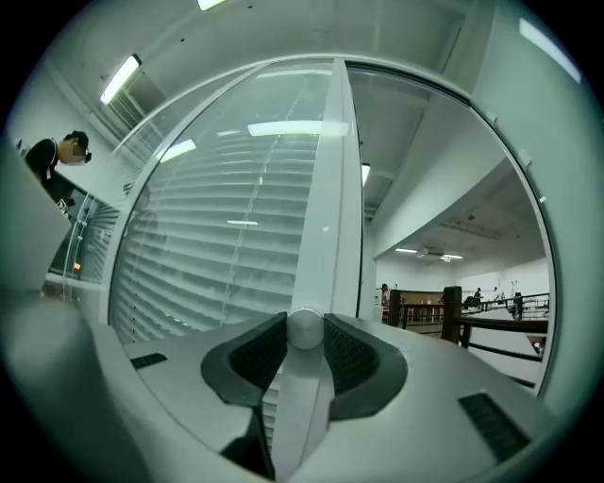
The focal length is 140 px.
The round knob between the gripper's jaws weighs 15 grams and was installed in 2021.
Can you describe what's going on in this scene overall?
A gripper with dark pads is positioned around a round, pale knob in front of a glass panel and a pale frame. Slatted blinds show behind the glass, and an opening on the right looks into a bright room with dark railings. A person in a dark cap and dark top is leaning over on the left.
What's the z-distance of the point near (330, 190) from the camera?
13.2 centimetres
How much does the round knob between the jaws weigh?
15 grams
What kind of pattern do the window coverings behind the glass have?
Horizontal slats
What's the straight distance from the spot at pixel (283, 170) over to the point near (330, 190)?
6.7 centimetres
